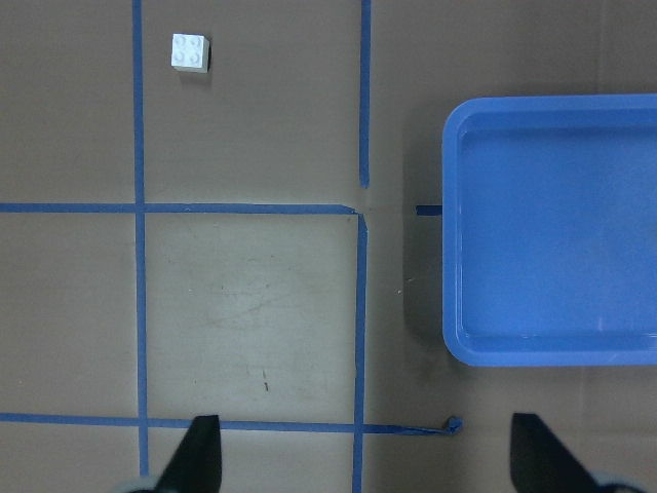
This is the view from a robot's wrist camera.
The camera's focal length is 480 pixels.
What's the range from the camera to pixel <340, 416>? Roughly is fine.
Close to 52 centimeters.
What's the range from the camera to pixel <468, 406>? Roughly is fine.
Looks like 52 centimeters.
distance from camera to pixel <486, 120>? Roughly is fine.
Looks like 48 centimeters.
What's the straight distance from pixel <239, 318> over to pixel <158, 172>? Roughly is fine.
Approximately 18 centimeters.
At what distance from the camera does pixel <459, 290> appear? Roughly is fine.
It's 49 centimeters away.
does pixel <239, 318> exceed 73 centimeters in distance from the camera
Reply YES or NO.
NO
